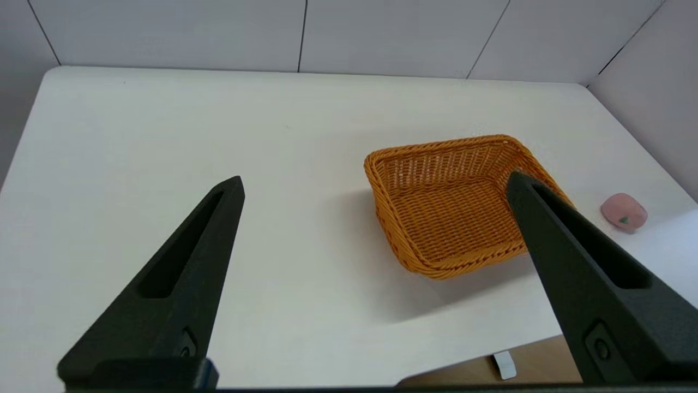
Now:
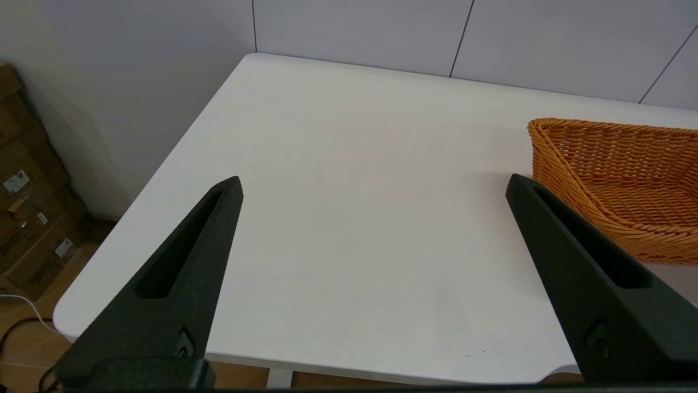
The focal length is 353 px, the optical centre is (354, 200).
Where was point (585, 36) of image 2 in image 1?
[417, 27]
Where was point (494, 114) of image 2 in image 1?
[343, 116]
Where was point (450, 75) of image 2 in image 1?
[298, 69]
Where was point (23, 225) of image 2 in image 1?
out of view
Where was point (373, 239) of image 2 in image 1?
[237, 307]
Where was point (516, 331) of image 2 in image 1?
[366, 360]
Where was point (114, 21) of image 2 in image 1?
out of view
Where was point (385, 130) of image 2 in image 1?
[236, 163]
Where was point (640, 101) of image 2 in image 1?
[467, 76]
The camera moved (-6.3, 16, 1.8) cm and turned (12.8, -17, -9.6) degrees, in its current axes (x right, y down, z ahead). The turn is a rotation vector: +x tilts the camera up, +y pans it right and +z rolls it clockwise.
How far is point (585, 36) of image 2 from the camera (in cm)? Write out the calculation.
Match in image 1: (417, 27)
Lens distortion: small
With the camera's turn undone = (417, 27) rotated by (-12.8, 17, 9.6) degrees = (548, 125)
Parallax in y = 125 − 36 = 89 px
Pixels from centre = 125 − 200 = -75 px
Depth = (focal length × move down − pixels from centre × move ahead) ÷ parallax = (353 × 16 − (-75) × 1.8) ÷ 89 = (5648 − (-135)) ÷ 89 = 5783 ÷ 89 = 65.0 cm
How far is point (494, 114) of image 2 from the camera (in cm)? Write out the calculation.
Match in image 1: (343, 116)
Lens distortion: small
With the camera's turn undone = (343, 116) rotated by (-12.8, 17, 9.6) degrees = (457, 203)
Parallax in y = 203 − 114 = 89 px
Pixels from centre = 203 − 200 = 3 px
Depth = (focal length × move down − pixels from centre × move ahead) ÷ parallax = (353 × 16 − 3 × 1.8) ÷ 89 = (5648 − 5.4) ÷ 89 = 5642.6 ÷ 89 = 63.4 cm
